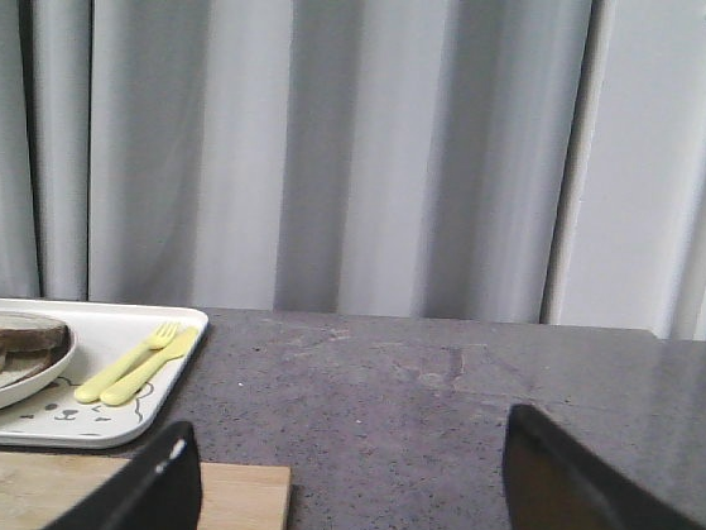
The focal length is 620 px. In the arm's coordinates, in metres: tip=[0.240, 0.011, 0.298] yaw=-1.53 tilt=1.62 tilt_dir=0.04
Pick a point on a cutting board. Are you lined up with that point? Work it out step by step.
Cutting board: pixel (1, 496)
Where the gripper would land if lowered vertically: below the image
Offset right in the image ≈ -0.205 m
Offset up in the image ≈ 0.215 m
Image right, in the arm's axes = (cos(yaw), sin(yaw)) = (cos(-1.53), sin(-1.53)) = (0.041, -0.999)
Image up, in the arm's axes = (-sin(yaw), cos(yaw)) = (0.999, 0.041)
Move = offset right × image right + offset up × image up = -0.205 × (0.041, -0.999) + 0.215 × (0.999, 0.041) = (0.206, 0.214) m
New position = tip + move = (0.240, 0.011) + (0.206, 0.214) = (0.446, 0.225) m
Length of the move = √(0.206² + 0.214²) = 0.297 m
Lined up (within 0.02 m)? 0.297 ≥ 0.02, so no
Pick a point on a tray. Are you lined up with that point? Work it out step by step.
Tray: pixel (47, 420)
Where the gripper would land if lowered vertically: below the image
Offset right in the image ≈ -0.230 m
Offset up in the image ≈ 0.323 m
Image right, in the arm's axes = (cos(yaw), sin(yaw)) = (cos(-1.53), sin(-1.53)) = (0.041, -0.999)
Image up, in the arm's axes = (-sin(yaw), cos(yaw)) = (0.999, 0.041)
Move = offset right × image right + offset up × image up = -0.230 × (0.041, -0.999) + 0.323 × (0.999, 0.041) = (0.313, 0.243) m
New position = tip + move = (0.240, 0.011) + (0.313, 0.243) = (0.553, 0.254) m
Length of the move = √(0.313² + 0.243²) = 0.396 m
Lined up (within 0.02 m)? 0.396 ≥ 0.02, so no
